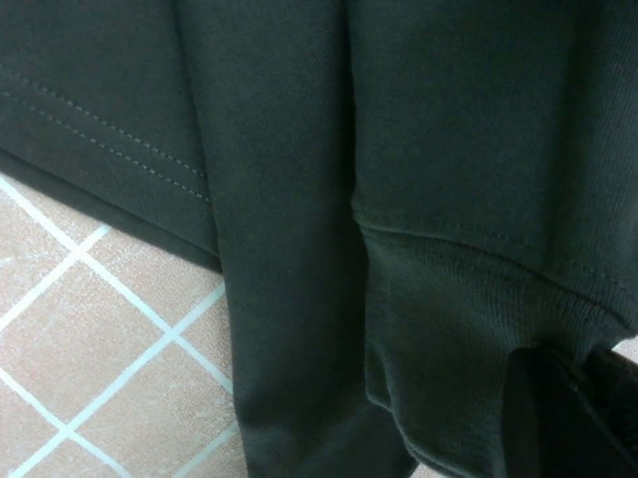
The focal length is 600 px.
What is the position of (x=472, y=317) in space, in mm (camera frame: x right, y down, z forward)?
(34, 17, 132)

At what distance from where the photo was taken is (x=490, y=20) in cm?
14.1

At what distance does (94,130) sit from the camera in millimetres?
180

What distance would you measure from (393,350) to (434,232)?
3.2 cm

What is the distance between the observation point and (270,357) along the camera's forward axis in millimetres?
200

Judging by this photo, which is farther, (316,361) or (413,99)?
(316,361)

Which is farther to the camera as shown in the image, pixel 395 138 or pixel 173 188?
pixel 173 188

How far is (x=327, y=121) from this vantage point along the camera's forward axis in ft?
0.595

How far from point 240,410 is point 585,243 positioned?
0.431 feet

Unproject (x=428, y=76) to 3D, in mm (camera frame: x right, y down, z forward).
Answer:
(27, -40, 149)

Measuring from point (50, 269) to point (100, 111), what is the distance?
0.170ft

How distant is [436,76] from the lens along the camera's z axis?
148mm

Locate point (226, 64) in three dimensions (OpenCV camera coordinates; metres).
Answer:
(-0.027, -0.050, 0.174)

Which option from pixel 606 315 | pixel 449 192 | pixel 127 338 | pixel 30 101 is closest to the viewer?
pixel 606 315

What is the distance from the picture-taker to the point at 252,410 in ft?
0.671

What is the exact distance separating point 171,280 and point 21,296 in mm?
46

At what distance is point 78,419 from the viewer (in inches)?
8.04

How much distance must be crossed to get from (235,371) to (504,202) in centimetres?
11.1

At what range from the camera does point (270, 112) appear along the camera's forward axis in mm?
179

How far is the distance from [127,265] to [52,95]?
55 millimetres

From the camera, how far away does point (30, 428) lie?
203 mm

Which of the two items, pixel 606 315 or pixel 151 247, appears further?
pixel 151 247

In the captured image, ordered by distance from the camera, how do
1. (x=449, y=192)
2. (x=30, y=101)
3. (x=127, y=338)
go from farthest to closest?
(x=127, y=338) > (x=30, y=101) > (x=449, y=192)
